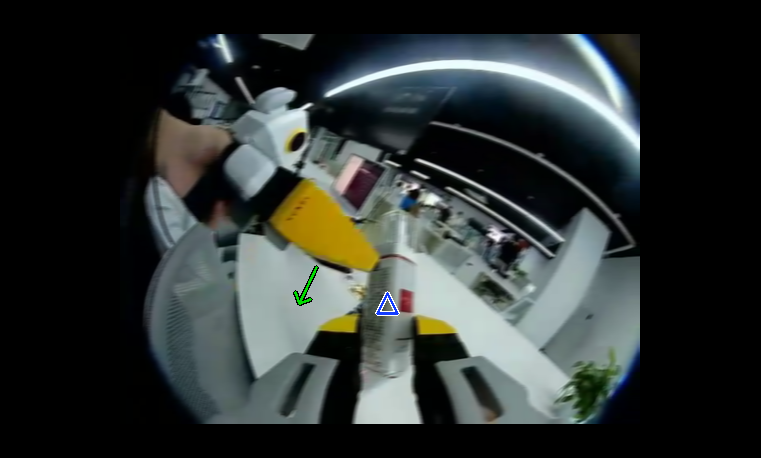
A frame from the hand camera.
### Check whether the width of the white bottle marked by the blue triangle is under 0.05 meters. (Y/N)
Y.

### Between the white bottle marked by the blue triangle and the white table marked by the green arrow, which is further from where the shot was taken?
The white table.

